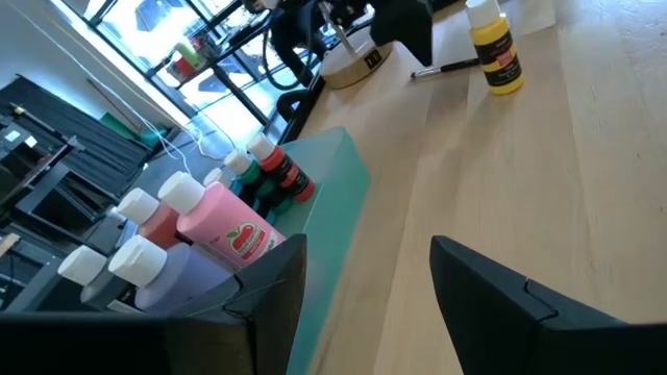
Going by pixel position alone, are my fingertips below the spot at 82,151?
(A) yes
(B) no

A

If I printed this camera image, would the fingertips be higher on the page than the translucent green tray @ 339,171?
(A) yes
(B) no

B

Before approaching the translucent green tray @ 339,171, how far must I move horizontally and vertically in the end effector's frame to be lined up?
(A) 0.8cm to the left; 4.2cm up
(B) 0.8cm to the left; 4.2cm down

B

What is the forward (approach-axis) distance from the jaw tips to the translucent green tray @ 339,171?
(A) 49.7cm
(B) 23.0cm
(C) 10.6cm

B

